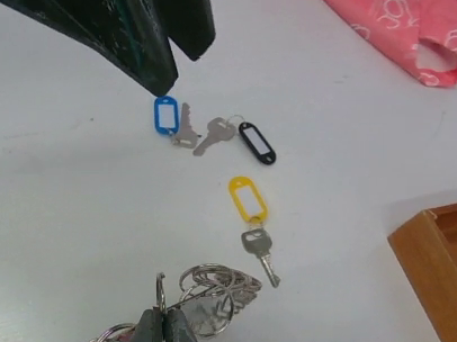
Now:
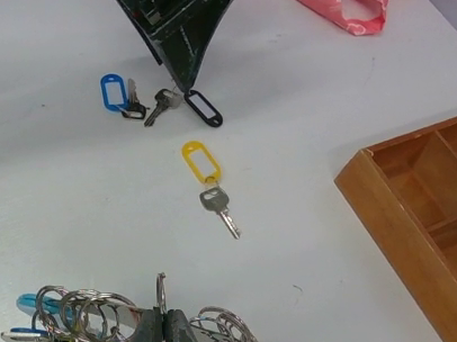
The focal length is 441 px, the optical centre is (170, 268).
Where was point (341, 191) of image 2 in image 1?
[394, 251]
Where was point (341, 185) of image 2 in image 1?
[395, 244]
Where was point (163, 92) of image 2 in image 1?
[217, 121]
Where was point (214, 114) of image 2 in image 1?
[268, 150]
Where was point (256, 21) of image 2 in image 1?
[323, 60]
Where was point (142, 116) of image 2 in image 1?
[192, 144]
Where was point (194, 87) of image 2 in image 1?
[250, 119]
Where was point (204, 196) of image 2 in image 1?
[246, 236]
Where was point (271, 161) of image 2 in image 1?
[322, 208]
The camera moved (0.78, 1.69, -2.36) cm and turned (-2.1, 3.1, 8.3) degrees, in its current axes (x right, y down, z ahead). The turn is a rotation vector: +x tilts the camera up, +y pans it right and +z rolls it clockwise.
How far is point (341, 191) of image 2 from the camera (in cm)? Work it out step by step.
Same point in image 1: (394, 251)
Lens distortion: small
Without the rotation = (394, 251) rotated by (2.1, -3.1, -8.3) degrees = (360, 206)
Disparity in x = 360 − 341 = 19 px
Pixels from centre = 360 − 170 = 190 px
Depth = (focal length × move right − pixels from centre × move ahead) ÷ disparity = (441 × 0.78 − 190 × (-2.36)) ÷ 19 = (343.98 − (-448.4)) ÷ 19 = 792.38 ÷ 19 = 41.7 cm
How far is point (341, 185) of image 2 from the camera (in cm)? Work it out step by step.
Same point in image 1: (395, 244)
Lens distortion: small
Without the rotation = (395, 244) rotated by (2.1, -3.1, -8.3) degrees = (360, 199)
Disparity in x = 360 − 341 = 19 px
Pixels from centre = 360 − 170 = 190 px
Depth = (focal length × move right − pixels from centre × move ahead) ÷ disparity = (441 × 0.78 − 190 × (-2.36)) ÷ 19 = (343.98 − (-448.4)) ÷ 19 = 792.38 ÷ 19 = 41.7 cm
